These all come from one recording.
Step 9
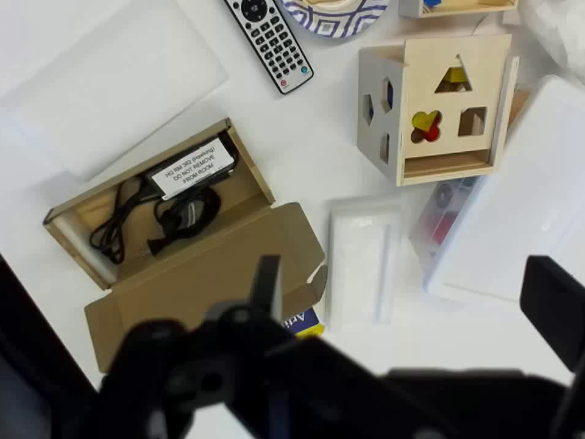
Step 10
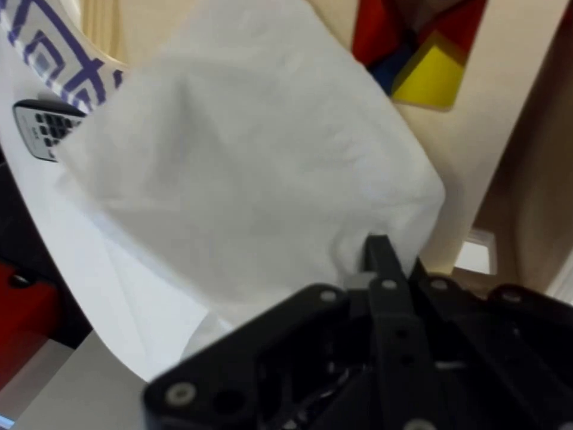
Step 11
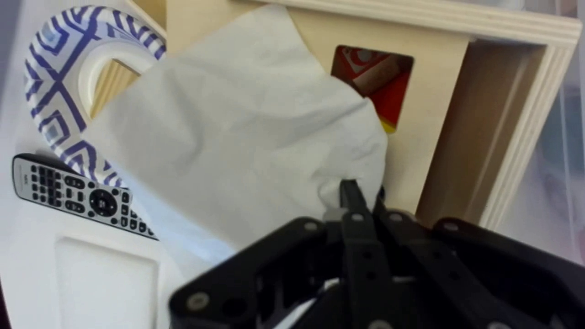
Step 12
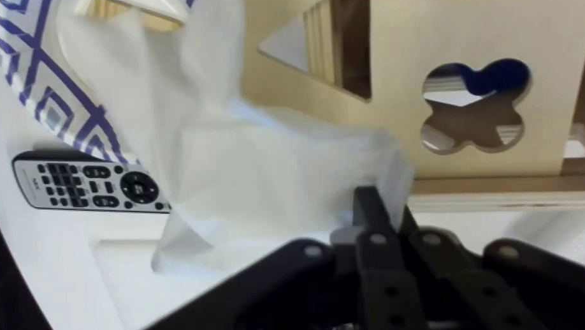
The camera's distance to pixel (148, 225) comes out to 15.7 inches.
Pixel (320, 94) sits 7.0 inches from the camera.
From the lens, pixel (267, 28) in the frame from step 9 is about 21.0 inches away.
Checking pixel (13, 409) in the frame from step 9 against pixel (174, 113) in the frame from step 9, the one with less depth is pixel (174, 113) in the frame from step 9.
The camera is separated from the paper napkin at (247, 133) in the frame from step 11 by 6.5 inches.
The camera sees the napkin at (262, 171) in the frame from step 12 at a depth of 6.5 inches.
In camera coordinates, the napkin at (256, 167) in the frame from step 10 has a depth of 6.6 inches.
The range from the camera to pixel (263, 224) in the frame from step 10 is 6.6 inches.
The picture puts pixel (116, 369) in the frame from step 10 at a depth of 63.5 inches.
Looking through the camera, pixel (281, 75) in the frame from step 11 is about 6.4 inches away.
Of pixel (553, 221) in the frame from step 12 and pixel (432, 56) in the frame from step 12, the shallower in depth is pixel (432, 56) in the frame from step 12.
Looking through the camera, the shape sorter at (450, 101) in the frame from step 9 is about 19.8 inches away.
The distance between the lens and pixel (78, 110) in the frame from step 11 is 12.4 inches.
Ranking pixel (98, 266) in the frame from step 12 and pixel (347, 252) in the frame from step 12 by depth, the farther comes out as pixel (98, 266) in the frame from step 12.
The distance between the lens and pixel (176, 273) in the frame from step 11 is 14.5 inches.
